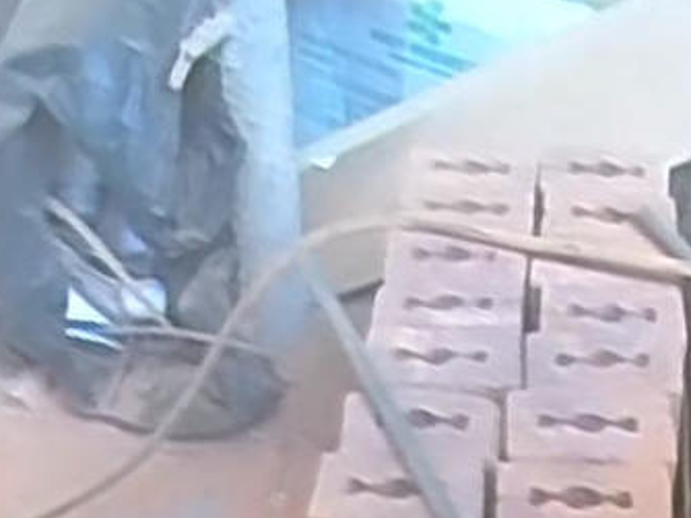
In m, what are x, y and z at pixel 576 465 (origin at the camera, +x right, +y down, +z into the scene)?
(0.086, 0.077, 0.569)

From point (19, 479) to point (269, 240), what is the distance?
0.211 meters

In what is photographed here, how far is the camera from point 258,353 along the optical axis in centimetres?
93.5

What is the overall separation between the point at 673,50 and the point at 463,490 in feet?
1.469

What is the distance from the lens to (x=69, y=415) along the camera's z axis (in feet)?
3.123

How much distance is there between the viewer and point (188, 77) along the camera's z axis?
0.891 metres

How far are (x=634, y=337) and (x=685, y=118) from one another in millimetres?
360

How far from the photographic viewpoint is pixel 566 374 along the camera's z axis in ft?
2.015

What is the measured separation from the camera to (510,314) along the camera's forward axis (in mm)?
644

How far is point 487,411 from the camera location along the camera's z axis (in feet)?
1.967

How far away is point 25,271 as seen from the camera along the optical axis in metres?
0.915

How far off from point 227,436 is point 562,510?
41.0 centimetres

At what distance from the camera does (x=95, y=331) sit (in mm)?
940

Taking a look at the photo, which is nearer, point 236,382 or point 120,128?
point 120,128

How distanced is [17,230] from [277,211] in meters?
0.166

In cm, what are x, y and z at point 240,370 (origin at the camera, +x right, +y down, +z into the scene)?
(-6.3, 6.7, 93.5)

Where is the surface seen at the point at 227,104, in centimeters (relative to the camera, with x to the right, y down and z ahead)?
(-7.1, -9.4, 92.8)

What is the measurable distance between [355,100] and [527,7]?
0.159m

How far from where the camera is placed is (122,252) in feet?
2.994
